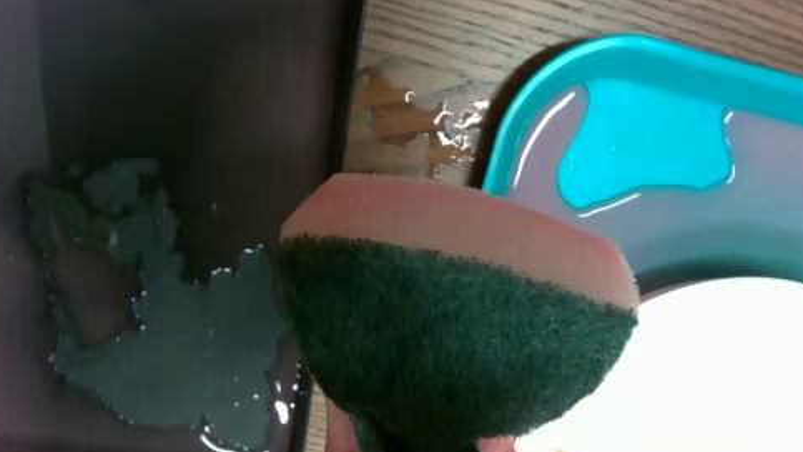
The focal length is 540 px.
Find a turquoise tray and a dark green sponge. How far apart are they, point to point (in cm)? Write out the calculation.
Turquoise tray: at (682, 168), depth: about 22.7 cm
Dark green sponge: at (456, 348), depth: about 8.1 cm
Difference in the image plane: about 11.6 cm
Depth difference = 22.7 - 8.1 = 14.6 cm
Total distance = sqrt(difference in the image plane^2 + depth difference^2) = sqrt(11.6^2 + 14.6^2) = 18.6 cm
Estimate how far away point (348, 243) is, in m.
0.082
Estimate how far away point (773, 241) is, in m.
0.241
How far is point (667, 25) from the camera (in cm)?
20.9
